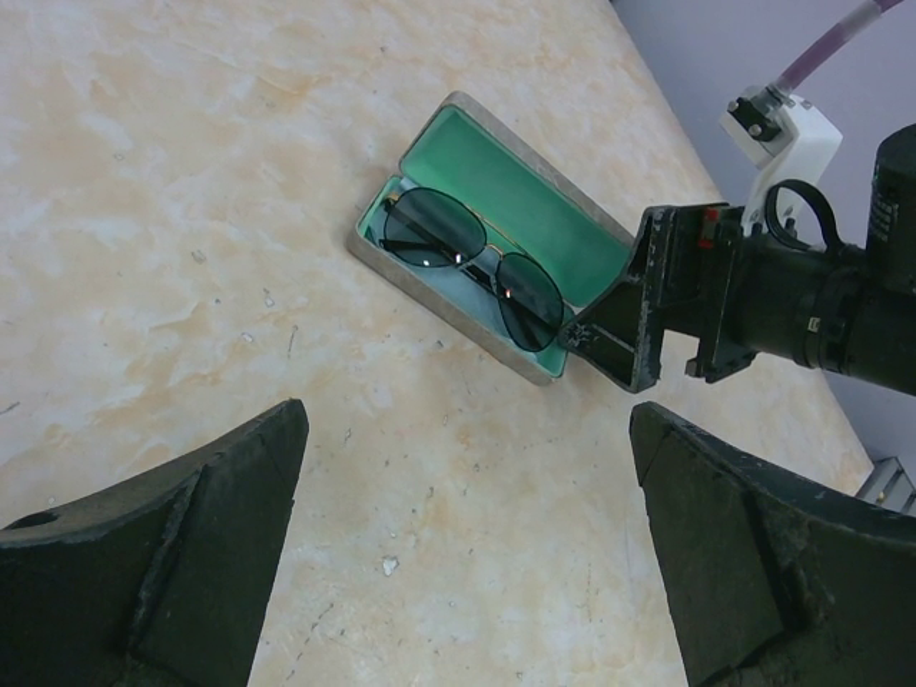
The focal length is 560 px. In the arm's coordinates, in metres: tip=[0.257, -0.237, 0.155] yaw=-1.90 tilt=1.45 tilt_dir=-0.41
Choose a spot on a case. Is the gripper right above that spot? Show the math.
Case: pixel (465, 153)
Spot straight below the gripper: (303, 526)
Error right in the image ≈ 0.042 m
Error up in the image ≈ 0.206 m
Image right, in the arm's axes = (cos(yaw), sin(yaw)) = (cos(-1.90), sin(-1.90)) = (-0.323, -0.946)
Image up, in the arm's axes = (-sin(yaw), cos(yaw)) = (0.946, -0.323)
Move = error right * image right + error up * image up = 0.042 * (-0.323, -0.946) + 0.206 * (0.946, -0.323) = (0.181, -0.106) m
New position = tip + move = (0.257, -0.237) + (0.181, -0.106) = (0.438, -0.343) m
Length of the move = sqrt(0.181^2 + (-0.106)^2) = 0.210 m
Lined up (within 0.02 m)? 0.210 >= 0.02, so no
